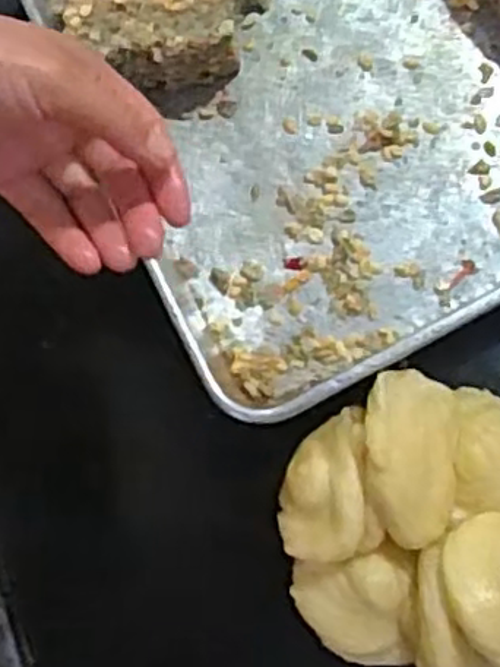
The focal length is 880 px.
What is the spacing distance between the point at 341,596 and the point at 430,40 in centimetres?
35.0

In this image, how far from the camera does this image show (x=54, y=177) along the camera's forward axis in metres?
0.409

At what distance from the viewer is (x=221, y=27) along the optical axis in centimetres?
52.5

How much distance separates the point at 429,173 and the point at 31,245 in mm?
260

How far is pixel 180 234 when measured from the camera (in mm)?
556

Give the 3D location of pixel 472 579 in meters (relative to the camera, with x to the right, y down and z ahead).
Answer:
(0.112, 0.120, 0.461)

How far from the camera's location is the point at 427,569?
481mm

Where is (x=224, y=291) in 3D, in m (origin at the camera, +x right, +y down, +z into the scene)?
(-0.015, -0.027, 0.549)

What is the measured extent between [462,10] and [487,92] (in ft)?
0.206

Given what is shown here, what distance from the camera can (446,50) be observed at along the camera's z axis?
0.569 m

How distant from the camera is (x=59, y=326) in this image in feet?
1.875

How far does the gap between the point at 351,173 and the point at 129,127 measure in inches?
9.15

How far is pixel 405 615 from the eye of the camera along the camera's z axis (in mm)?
495

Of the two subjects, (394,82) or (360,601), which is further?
(394,82)

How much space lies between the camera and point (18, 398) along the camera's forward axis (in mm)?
566

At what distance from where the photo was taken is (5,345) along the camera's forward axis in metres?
0.570

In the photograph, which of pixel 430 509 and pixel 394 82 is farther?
pixel 394 82

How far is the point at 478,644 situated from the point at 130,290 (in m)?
0.281

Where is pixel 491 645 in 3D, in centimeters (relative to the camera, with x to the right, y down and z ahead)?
(11.8, 14.8, 45.4)

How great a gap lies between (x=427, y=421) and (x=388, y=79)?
231 millimetres

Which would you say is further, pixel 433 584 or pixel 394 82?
pixel 394 82
